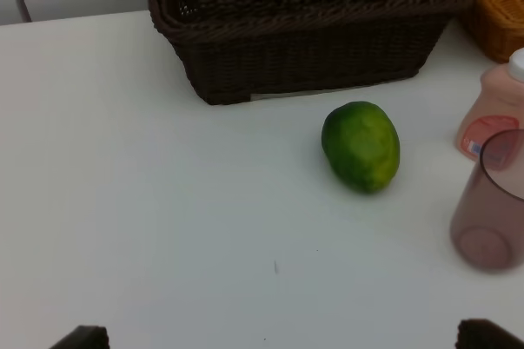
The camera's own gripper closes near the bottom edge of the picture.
**How far must I push the gripper forward so the fingertips line up with the translucent mauve cup? Round it.**
25 centimetres

**How far back from the lens is the green fruit? Round it.**
44 centimetres

**Estimate how much forward motion is left before the fingertips come level with the dark basket at (242,48). Round it.**
39 centimetres

